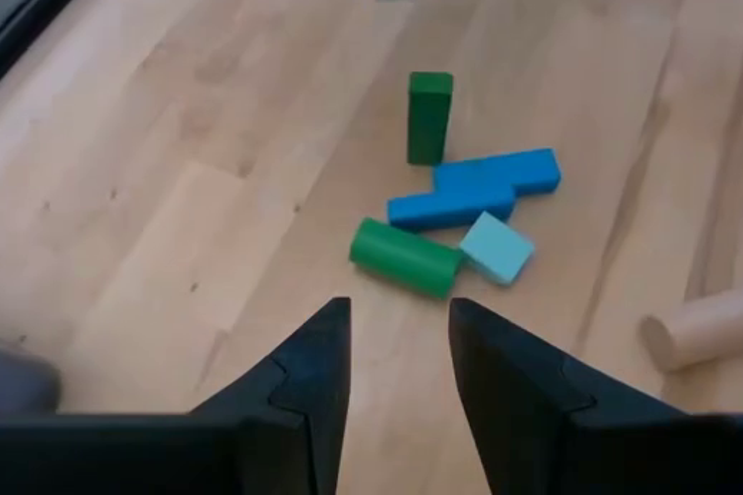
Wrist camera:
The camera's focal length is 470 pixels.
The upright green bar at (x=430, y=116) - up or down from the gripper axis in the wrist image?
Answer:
up
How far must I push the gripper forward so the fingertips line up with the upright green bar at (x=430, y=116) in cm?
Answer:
roughly 17.9 cm
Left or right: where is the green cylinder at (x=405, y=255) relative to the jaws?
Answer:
right
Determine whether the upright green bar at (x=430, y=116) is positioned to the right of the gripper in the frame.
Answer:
yes
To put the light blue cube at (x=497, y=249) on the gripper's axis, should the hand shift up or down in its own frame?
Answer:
down
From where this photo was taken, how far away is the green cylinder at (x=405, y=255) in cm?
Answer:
roughly 26.6 cm
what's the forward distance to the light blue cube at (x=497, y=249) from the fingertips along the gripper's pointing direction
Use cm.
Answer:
roughly 15.7 cm
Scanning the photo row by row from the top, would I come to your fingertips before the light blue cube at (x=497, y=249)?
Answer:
no
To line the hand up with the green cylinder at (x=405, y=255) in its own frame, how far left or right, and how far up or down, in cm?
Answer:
1.9 cm right, then 4.2 cm down
